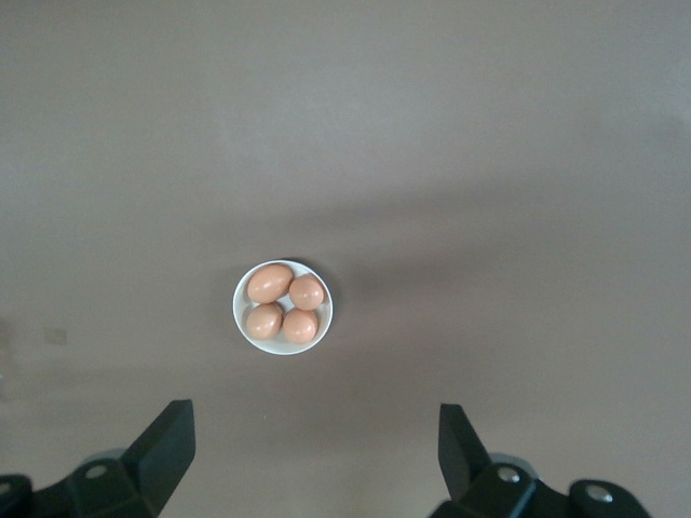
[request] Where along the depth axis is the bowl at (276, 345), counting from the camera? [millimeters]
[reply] 519 mm.
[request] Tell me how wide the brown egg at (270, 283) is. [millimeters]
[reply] 49 mm.
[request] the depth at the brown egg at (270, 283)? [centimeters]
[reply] 50.1 cm.
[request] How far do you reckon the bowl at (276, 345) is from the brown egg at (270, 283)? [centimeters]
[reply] 8.1 cm.
